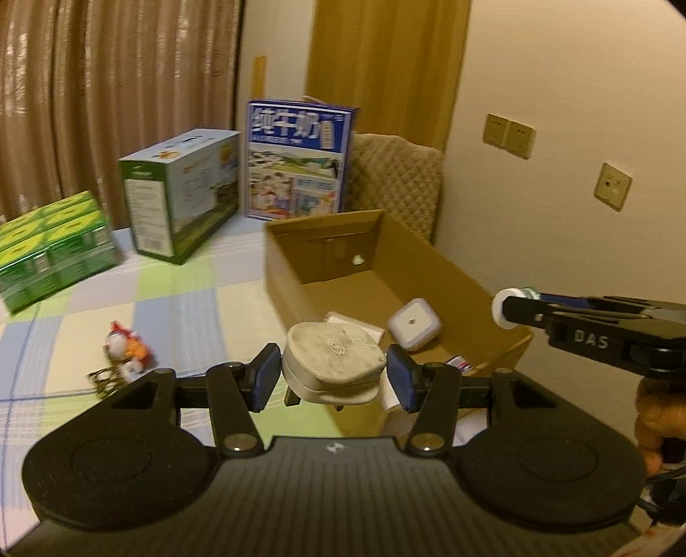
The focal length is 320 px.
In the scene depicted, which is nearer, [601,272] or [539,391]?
[539,391]

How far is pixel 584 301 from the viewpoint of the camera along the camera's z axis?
180mm

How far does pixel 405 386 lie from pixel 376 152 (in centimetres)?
77.3

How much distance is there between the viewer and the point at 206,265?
57.1 cm

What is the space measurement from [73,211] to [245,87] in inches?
35.57

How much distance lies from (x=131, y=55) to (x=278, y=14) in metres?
0.751

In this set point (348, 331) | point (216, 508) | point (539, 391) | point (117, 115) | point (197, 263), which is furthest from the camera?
point (117, 115)

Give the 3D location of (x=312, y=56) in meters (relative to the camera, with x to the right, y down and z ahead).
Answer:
(-0.050, -0.496, 0.617)

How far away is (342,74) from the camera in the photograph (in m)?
0.673

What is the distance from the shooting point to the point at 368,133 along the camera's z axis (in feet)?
2.620

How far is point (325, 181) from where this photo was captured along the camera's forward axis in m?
0.657

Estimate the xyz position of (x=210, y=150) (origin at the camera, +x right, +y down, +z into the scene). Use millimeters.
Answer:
(-243, -238, 564)

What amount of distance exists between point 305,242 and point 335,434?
0.965ft

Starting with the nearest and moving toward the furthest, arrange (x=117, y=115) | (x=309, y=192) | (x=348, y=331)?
(x=348, y=331) → (x=309, y=192) → (x=117, y=115)

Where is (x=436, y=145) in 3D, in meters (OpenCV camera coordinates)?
(0.326, -0.401, 0.933)

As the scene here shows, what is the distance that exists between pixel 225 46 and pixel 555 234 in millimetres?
1465

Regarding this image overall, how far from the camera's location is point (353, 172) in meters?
0.788

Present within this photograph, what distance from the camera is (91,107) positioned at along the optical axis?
941 mm

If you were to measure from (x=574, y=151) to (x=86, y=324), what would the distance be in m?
1.074

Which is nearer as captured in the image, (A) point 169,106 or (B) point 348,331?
(B) point 348,331

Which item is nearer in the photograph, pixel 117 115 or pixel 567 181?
pixel 567 181

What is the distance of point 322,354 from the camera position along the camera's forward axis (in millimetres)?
142

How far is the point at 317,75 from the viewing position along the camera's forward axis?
2.136 feet
